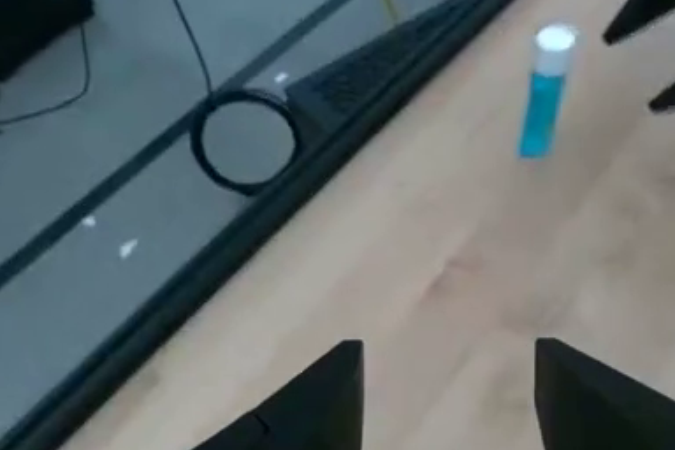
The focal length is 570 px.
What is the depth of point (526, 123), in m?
0.389
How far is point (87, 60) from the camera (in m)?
1.999
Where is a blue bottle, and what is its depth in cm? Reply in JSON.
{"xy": [556, 39], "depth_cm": 34.1}
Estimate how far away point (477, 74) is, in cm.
45.8
